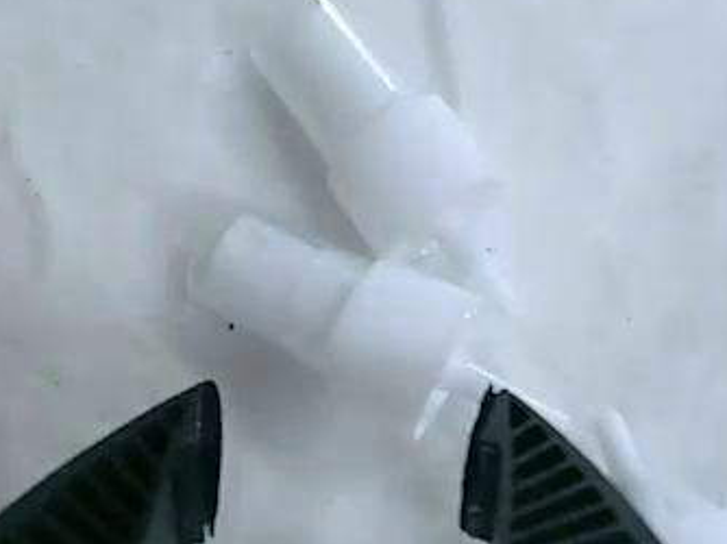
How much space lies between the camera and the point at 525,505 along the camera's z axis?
115 mm

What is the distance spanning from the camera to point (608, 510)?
11.4cm

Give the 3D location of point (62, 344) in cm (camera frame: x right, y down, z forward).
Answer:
(-5.1, 1.2, 16.3)

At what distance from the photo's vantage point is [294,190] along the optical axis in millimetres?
174

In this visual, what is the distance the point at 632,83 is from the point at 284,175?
6.7 cm

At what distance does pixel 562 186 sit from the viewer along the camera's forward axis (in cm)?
18.2

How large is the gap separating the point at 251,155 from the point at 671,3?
0.279 ft

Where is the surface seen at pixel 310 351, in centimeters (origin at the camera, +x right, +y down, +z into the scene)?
(-0.8, 1.2, 15.3)

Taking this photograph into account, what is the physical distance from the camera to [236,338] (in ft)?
0.549

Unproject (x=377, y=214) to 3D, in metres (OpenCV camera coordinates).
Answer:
(0.002, -0.009, 0.162)

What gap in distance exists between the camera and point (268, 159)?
175mm

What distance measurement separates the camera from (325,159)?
176mm

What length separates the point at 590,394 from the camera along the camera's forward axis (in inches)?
6.85

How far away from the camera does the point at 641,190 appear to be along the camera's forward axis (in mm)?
184

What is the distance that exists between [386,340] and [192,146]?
54mm

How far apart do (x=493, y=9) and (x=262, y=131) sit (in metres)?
0.050

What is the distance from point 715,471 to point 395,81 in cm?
8.9
